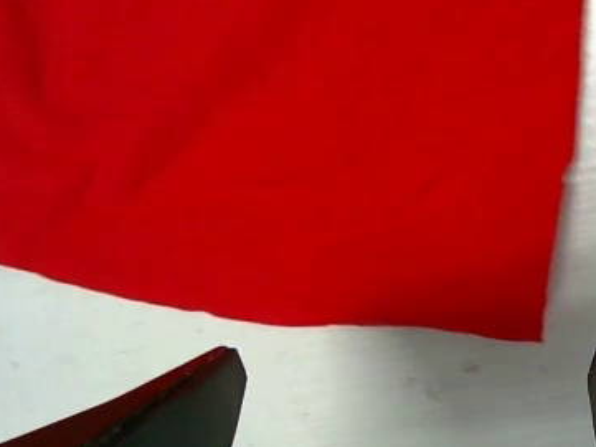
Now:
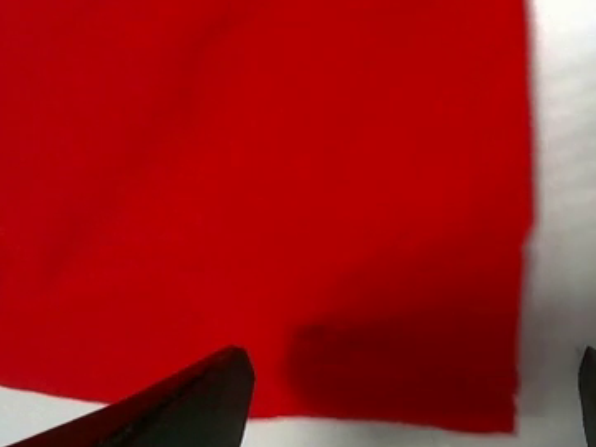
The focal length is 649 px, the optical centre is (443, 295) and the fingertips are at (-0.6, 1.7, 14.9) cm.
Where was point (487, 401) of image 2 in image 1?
[519, 316]
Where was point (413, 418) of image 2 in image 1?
[449, 329]
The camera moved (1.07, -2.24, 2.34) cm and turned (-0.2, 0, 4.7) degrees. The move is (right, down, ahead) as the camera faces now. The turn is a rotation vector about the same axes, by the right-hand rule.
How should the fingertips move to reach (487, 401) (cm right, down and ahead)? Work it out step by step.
Match in image 1: (519, 316)
Lens distortion: small
Without the rotation = (519, 316) rotated by (0.2, 0, -4.7) degrees = (520, 307)
Disparity in y = 307 - 401 = -94 px
Pixels from centre = 307 - 295 = 12 px
Depth = (focal length * move down - pixels from centre * move ahead) / disparity = (649 * (-2.24) - 12 * 2.34) / (-94) = (-1453.76 - 28.08) / (-94) = -1481.84 / (-94) = 15.8 cm
Right of the camera = (x - centre x) * depth / focal length = (487 - 443) * 15.8 / 649 = 1.1 cm
Down from the camera = (y - centre y) * depth / focal length = (401 - 295) * 15.8 / 649 = 2.6 cm
Offset = (right, down, depth) - fingertips = (1.1, 2.6, 15.8) - (-0.6, 1.7, 14.9) = (1.7, 0.9, 0.9) cm
Between the fingers? maybe
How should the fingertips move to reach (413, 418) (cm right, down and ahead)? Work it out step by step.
Match in image 1: (449, 329)
Lens distortion: small
Without the rotation = (449, 329) rotated by (0.2, 0, -4.7) degrees = (452, 326)
Disparity in y = 326 - 418 = -92 px
Pixels from centre = 326 - 295 = 31 px
Depth = (focal length * move down - pixels from centre * move ahead) / disparity = (649 * (-2.24) - 31 * 2.34) / (-92) = (-1453.76 - 72.54) / (-92) = -1526.3 / (-92) = 16.6 cm
Right of the camera = (x - centre x) * depth / focal length = (413 - 443) * 16.6 / 649 = -0.8 cm
Down from the camera = (y - centre y) * depth / focal length = (418 - 295) * 16.6 / 649 = 3.1 cm
Offset = (right, down, depth) - fingertips = (-0.8, 3.1, 16.6) - (-0.6, 1.7, 14.9) = (-0.2, 1.4, 1.7) cm
Between the fingers? no
